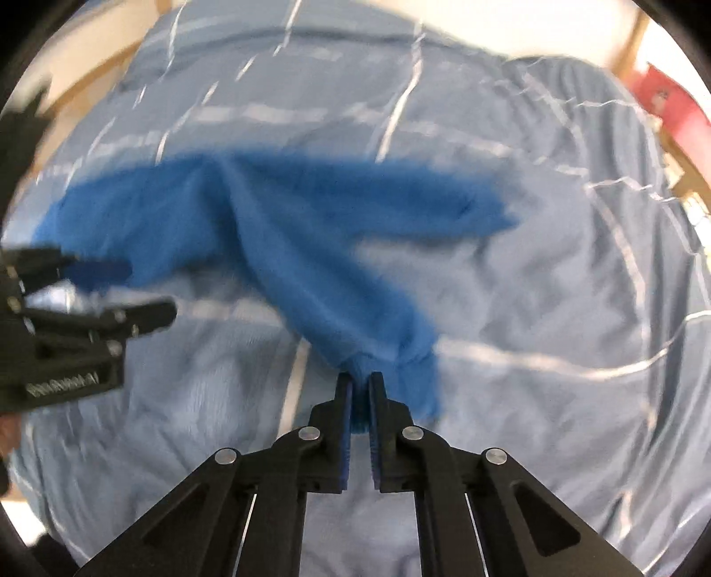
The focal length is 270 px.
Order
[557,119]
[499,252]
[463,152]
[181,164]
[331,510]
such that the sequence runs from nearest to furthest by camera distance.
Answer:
[331,510] < [499,252] < [181,164] < [463,152] < [557,119]

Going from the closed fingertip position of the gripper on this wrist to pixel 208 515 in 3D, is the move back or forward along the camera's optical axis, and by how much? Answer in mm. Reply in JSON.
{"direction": "back", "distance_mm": 88}

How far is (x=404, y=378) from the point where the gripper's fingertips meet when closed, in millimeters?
46

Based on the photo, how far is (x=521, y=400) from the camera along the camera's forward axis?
160mm

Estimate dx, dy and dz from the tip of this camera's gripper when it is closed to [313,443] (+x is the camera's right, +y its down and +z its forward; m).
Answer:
(-0.015, 0.005, -0.056)

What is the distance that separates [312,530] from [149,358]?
175mm

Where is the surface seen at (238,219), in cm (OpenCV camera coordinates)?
(-9.1, -6.5, 18.5)

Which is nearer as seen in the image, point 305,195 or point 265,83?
point 305,195

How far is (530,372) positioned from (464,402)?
5.9cm

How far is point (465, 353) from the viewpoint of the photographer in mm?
179

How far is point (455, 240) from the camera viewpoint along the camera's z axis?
0.713 feet

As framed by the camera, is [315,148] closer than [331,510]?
No

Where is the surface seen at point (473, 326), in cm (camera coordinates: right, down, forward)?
(8.4, 1.6, 18.7)

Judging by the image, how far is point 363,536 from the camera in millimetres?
124

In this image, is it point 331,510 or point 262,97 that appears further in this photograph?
point 262,97

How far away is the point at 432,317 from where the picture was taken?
0.189 m

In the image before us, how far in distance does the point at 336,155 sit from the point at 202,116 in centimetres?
22.5

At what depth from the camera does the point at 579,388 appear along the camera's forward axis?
15.4 centimetres

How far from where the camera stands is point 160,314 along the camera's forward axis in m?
0.127

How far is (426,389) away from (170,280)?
22.2cm

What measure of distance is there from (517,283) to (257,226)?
0.212 metres

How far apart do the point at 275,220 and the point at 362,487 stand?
0.191m

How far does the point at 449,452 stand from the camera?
0.220ft

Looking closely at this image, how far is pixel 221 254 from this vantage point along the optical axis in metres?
0.200

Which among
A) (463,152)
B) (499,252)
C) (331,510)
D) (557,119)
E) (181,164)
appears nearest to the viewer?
(331,510)

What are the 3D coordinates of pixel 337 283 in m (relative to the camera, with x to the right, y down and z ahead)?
(-0.014, -0.013, 0.173)

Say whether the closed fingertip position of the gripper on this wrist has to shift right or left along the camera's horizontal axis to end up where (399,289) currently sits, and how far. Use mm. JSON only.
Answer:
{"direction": "right", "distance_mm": 28}
